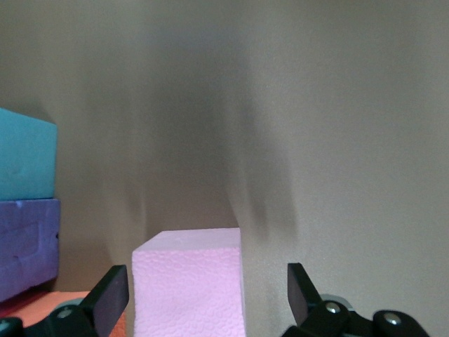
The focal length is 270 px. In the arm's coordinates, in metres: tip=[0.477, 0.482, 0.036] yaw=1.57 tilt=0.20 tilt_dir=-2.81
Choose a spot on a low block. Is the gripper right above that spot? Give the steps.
Low block: at (186, 270)
Spot straight below the gripper: (208, 268)
Error right in the picture ≈ -0.008 m
Error up in the picture ≈ 0.005 m
Picture right, in the arm's axes = (cos(yaw), sin(yaw)) = (cos(1.57), sin(1.57)) = (0.001, 1.000)
Picture up, in the arm's axes = (-sin(yaw), cos(yaw)) = (-1.000, 0.001)
Move = error right · picture right + error up · picture up = -0.008 · (0.001, 1.000) + 0.005 · (-1.000, 0.001) = (-0.005, -0.008) m
Target = tip + move = (0.477, 0.482) + (-0.005, -0.008) = (0.472, 0.474) m
Distance to move = √((-0.005)² + (-0.008)²) = 0.009 m
Lined up (within 0.02 m)? 0.009 < 0.02, so yes
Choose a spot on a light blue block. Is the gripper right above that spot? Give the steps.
Light blue block: at (27, 137)
Spot straight below the gripper: (208, 268)
Error right in the picture ≈ -0.129 m
Error up in the picture ≈ 0.086 m
Picture right, in the arm's axes = (cos(yaw), sin(yaw)) = (cos(1.57), sin(1.57)) = (0.001, 1.000)
Picture up, in the arm's axes = (-sin(yaw), cos(yaw)) = (-1.000, 0.001)
Move = error right · picture right + error up · picture up = -0.129 · (0.001, 1.000) + 0.086 · (-1.000, 0.001) = (-0.086, -0.129) m
Target = tip + move = (0.477, 0.482) + (-0.086, -0.129) = (0.391, 0.353) m
Distance to move = √((-0.086)² + (-0.129)²) = 0.155 m
Lined up (within 0.02 m)? 0.155 ≥ 0.02, so no
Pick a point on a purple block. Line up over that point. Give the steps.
Purple block: at (29, 221)
Spot straight below the gripper: (208, 268)
Error right in the picture ≈ -0.124 m
Error up in the picture ≈ 0.028 m
Picture right, in the arm's axes = (cos(yaw), sin(yaw)) = (cos(1.57), sin(1.57)) = (0.001, 1.000)
Picture up, in the arm's axes = (-sin(yaw), cos(yaw)) = (-1.000, 0.001)
Move = error right · picture right + error up · picture up = -0.124 · (0.001, 1.000) + 0.028 · (-1.000, 0.001) = (-0.028, -0.124) m
Target = tip + move = (0.477, 0.482) + (-0.028, -0.124) = (0.449, 0.358) m
Distance to move = √((-0.028)² + (-0.124)²) = 0.127 m
Already lined up (within 0.02 m)? 0.127 ≥ 0.02, so no
